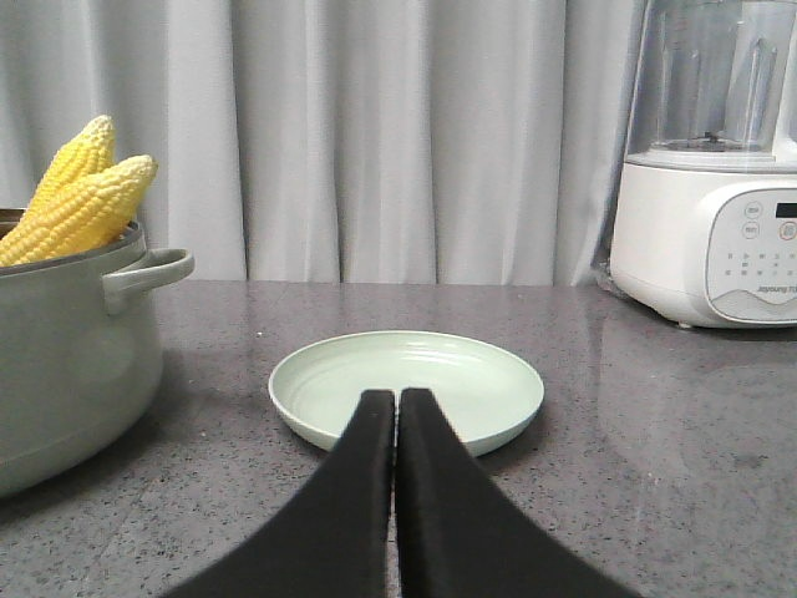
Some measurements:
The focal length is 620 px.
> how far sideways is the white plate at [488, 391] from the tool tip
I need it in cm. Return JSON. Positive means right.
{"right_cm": 7.1}
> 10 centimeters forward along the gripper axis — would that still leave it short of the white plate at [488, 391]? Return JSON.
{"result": true}
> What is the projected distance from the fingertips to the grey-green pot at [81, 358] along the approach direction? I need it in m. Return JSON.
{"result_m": 0.211}
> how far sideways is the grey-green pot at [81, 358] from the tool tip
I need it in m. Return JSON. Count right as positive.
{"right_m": -0.178}
